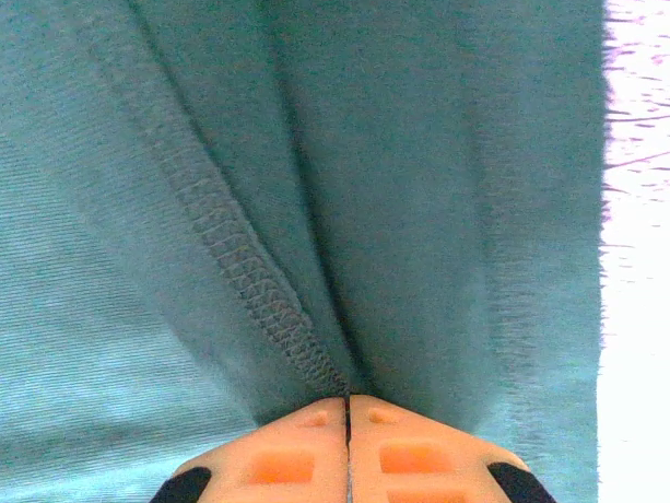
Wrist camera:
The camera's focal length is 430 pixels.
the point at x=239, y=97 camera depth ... 0.072 m
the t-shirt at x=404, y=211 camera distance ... 0.078 m
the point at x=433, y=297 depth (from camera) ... 0.084 m
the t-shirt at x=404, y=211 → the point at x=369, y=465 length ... 0.043 m
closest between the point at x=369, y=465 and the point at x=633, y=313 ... The point at x=369, y=465
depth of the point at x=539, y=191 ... 0.080 m
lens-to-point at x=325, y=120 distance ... 0.073 m
